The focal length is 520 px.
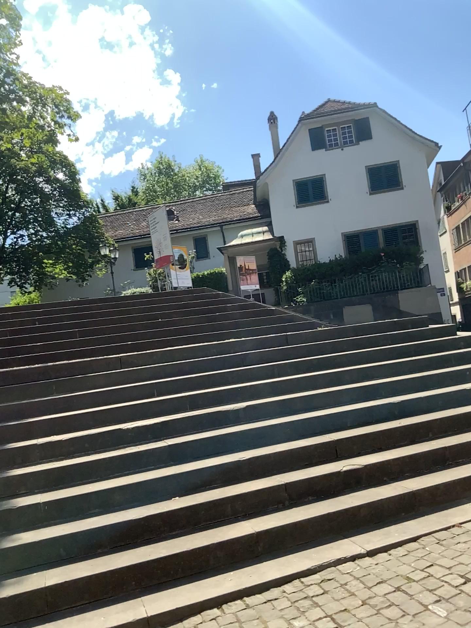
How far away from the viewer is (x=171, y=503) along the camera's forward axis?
351 centimetres

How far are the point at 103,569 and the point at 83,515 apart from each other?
0.52 m

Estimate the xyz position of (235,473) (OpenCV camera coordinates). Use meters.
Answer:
(-0.01, 1.19, 3.86)

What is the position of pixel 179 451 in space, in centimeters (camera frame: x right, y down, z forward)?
(-45, 110, 412)

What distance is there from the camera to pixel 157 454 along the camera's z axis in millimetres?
4078

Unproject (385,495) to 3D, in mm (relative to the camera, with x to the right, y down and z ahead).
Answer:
(1041, 1284, 3662)

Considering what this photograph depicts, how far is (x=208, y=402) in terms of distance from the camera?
4.96 metres

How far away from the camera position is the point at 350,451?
417cm

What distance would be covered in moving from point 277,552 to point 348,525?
0.53 metres

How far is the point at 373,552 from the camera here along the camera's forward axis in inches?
119

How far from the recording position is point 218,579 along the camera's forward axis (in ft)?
9.53

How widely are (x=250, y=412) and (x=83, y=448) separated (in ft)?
4.93

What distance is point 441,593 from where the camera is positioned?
2.52 meters

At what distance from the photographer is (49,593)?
2.79 meters

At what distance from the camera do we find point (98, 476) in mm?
3791
